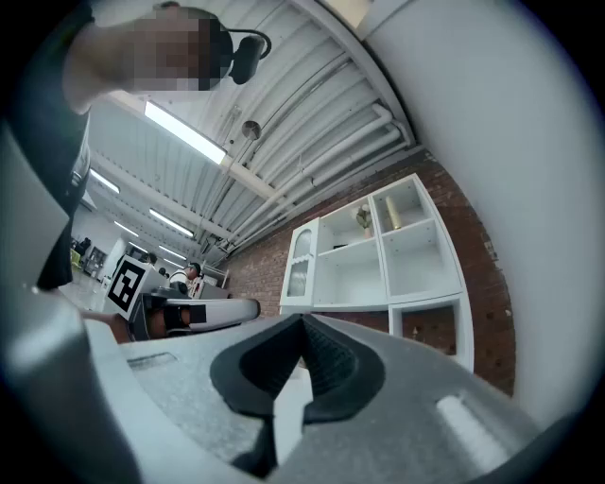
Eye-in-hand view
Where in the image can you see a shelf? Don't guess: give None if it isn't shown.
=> <373, 255>
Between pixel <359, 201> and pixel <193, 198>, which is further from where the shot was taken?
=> pixel <193, 198>
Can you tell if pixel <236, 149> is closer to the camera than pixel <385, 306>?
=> No
